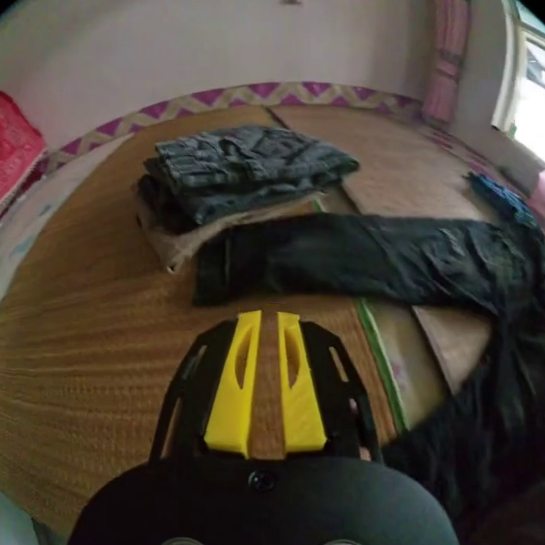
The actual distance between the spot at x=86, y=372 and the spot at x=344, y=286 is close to 0.400 meters.
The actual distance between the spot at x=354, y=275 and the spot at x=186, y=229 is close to 0.264 meters.
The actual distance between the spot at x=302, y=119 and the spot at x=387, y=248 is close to 0.963 meters.
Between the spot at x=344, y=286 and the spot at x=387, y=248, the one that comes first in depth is the spot at x=344, y=286.
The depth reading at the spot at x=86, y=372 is 0.232 meters.
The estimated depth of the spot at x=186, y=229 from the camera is 0.332 meters.
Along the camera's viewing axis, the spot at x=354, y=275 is 0.311 meters out.
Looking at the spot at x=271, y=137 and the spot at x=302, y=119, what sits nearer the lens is the spot at x=271, y=137.
